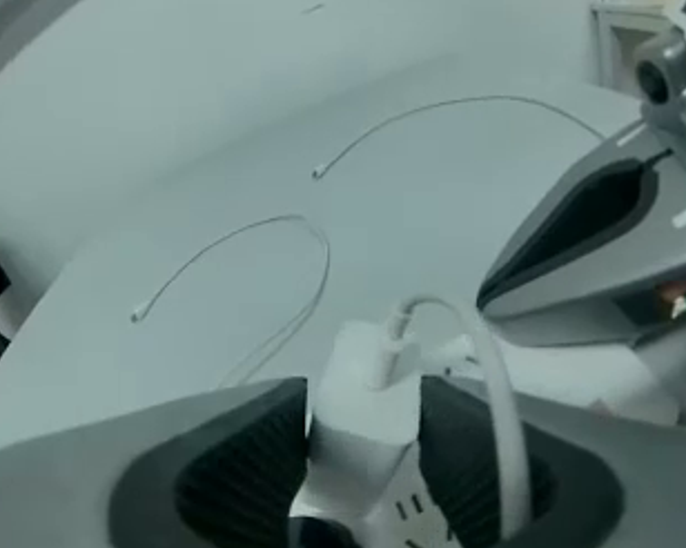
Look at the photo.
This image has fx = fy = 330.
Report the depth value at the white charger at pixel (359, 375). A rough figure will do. It's about 10 cm away.
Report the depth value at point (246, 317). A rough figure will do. It's about 29 cm away.
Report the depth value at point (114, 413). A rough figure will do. It's about 26 cm away.
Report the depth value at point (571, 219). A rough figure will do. It's about 13 cm away.
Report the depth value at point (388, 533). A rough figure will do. It's about 13 cm away.
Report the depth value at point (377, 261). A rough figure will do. It's about 28 cm away.
